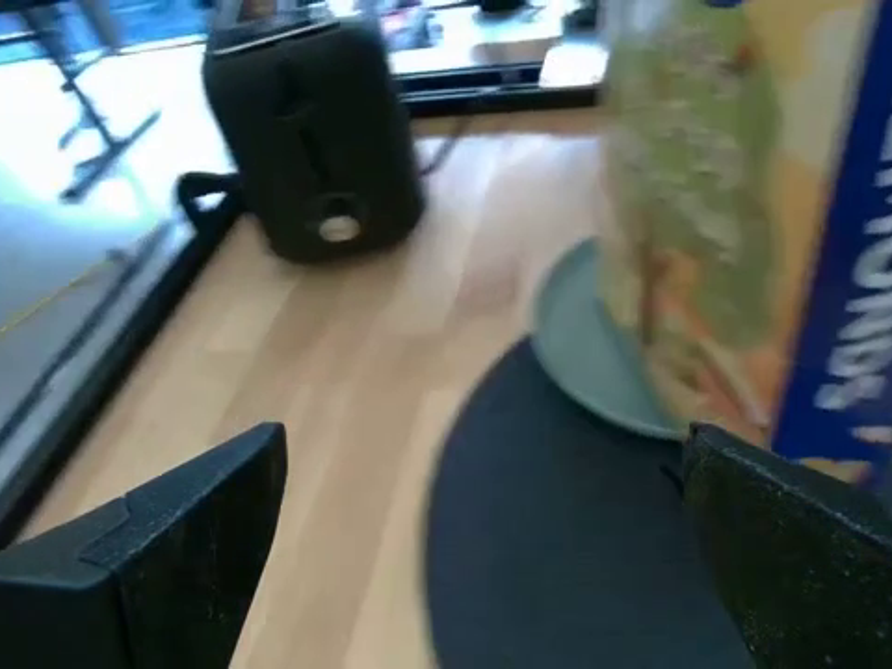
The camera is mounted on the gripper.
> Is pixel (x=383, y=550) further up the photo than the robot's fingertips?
No.
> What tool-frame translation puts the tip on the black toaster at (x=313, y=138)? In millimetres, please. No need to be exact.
Left: 85 mm / up: 45 mm / forward: 341 mm.
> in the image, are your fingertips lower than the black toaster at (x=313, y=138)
Yes.
